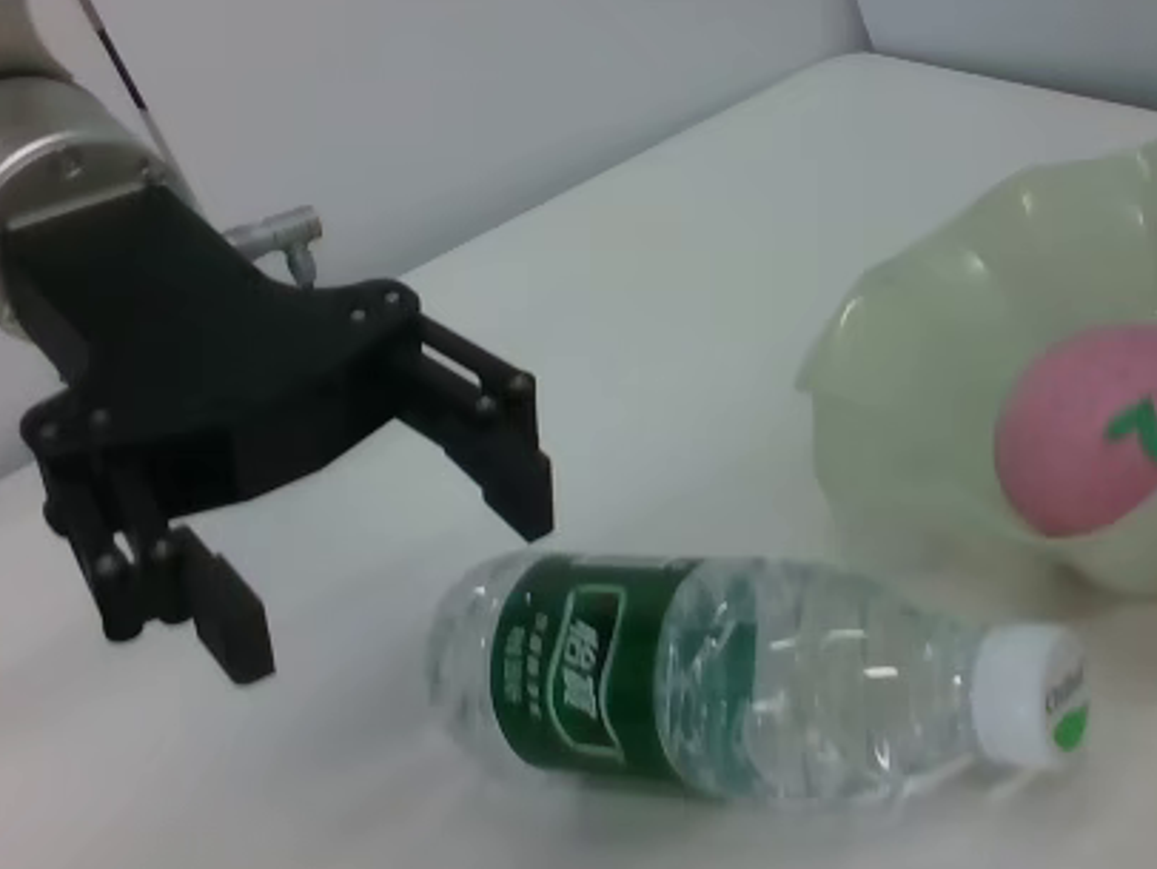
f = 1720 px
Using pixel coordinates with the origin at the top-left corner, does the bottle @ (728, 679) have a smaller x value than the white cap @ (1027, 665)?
yes
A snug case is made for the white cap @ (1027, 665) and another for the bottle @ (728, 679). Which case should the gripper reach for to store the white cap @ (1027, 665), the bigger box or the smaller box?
the smaller box
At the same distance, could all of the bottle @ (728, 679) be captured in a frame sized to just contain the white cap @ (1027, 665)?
no
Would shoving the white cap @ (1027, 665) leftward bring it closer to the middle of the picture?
yes
